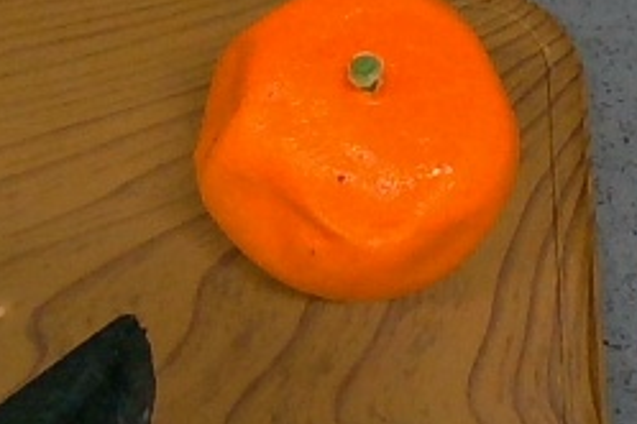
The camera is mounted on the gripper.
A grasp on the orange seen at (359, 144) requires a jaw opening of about seven centimetres.
